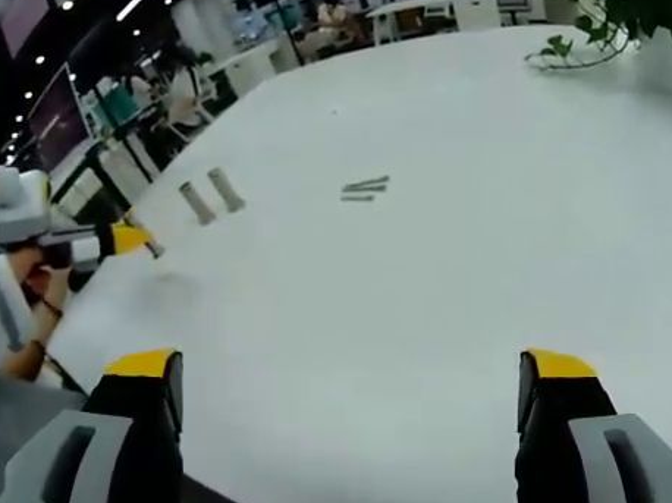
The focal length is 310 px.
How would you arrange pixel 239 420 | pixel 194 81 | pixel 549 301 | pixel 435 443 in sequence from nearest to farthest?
pixel 435 443
pixel 549 301
pixel 239 420
pixel 194 81

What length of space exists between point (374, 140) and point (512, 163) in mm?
200

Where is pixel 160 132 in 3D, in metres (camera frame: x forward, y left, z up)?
(2.138, 1.455, 0.942)

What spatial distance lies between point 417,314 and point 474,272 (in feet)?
0.186

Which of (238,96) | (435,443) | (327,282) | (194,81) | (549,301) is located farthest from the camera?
(238,96)

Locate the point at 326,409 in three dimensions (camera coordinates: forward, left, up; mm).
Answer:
(194, 7, -109)

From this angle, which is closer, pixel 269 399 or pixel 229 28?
pixel 269 399

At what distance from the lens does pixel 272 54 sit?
3.268 m

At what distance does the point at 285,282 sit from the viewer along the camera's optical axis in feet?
0.951

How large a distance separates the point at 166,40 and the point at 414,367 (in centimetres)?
678.7

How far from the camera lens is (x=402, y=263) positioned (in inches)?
10.17

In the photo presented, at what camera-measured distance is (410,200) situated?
0.307 m

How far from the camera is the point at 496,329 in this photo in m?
0.189

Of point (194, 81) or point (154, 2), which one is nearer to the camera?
point (194, 81)

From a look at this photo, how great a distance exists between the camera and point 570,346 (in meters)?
0.156

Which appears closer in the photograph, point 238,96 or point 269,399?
point 269,399

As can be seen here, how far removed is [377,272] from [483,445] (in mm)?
162

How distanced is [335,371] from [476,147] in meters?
0.292

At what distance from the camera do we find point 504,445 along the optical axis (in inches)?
5.37

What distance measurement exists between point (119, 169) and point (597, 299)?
2340 mm

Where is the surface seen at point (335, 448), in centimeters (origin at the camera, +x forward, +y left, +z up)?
(17.2, 0.1, -12.7)

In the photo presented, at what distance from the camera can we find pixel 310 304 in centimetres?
26.3

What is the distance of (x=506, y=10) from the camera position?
2693 millimetres
